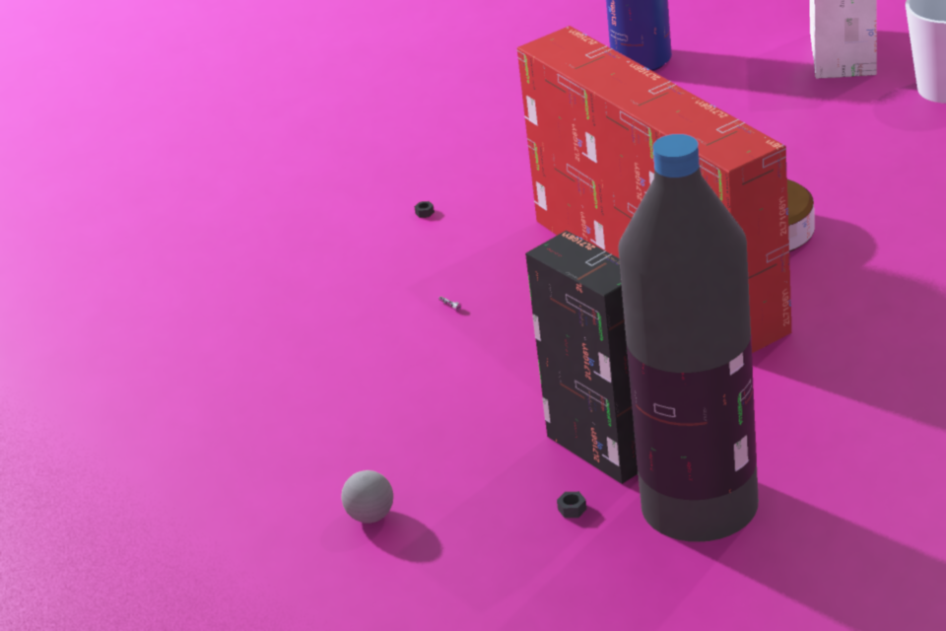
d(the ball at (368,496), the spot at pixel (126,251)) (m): 0.50
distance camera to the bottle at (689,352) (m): 1.41
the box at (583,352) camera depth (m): 1.53
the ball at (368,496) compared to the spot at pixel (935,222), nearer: ball at (368,496)
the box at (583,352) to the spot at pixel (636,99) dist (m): 0.27
